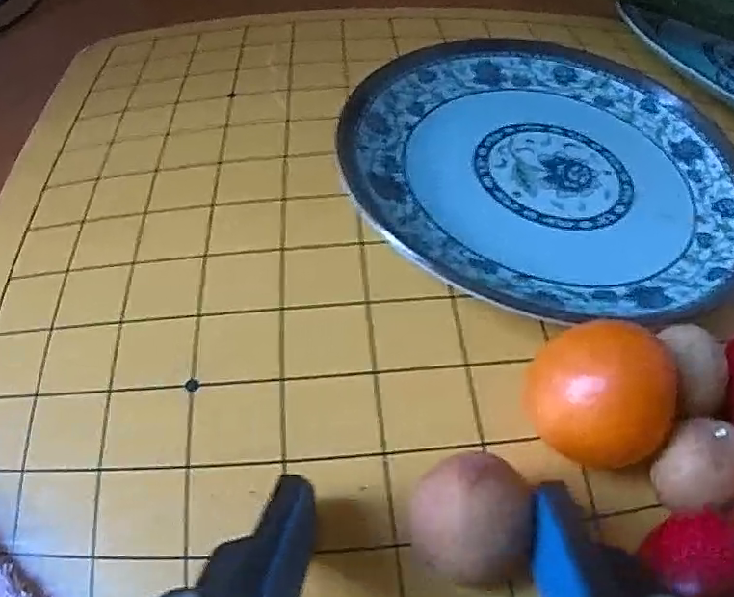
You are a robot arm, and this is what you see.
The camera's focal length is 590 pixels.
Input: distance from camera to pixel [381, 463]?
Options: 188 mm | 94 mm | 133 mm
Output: 133 mm
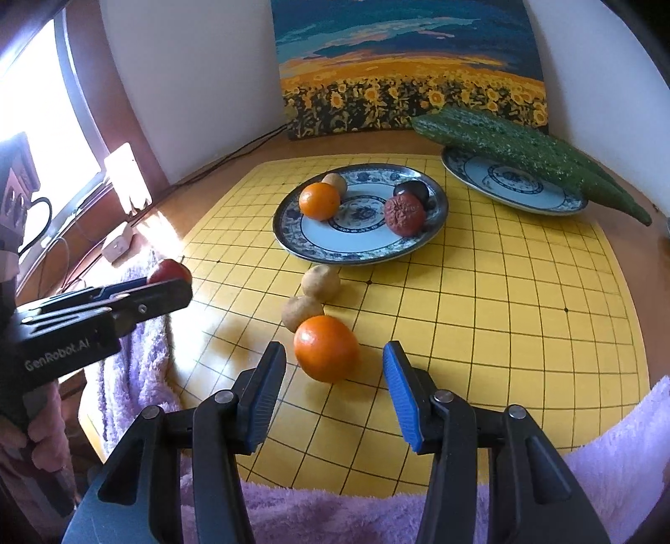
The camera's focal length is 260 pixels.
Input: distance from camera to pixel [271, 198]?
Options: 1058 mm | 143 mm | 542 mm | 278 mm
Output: 278 mm
